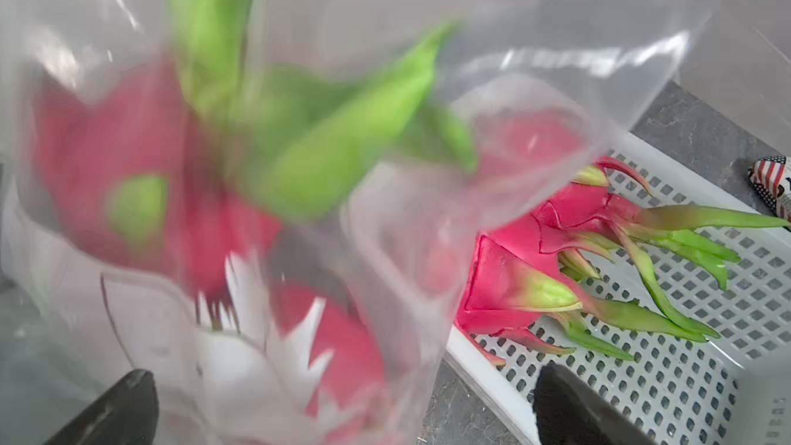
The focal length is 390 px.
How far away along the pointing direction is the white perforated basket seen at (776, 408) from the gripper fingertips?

Close to 128 millimetres.

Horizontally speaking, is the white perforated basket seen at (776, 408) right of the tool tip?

Yes.

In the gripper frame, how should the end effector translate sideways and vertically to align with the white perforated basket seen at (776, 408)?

Go 330 millimetres right and 198 millimetres down.

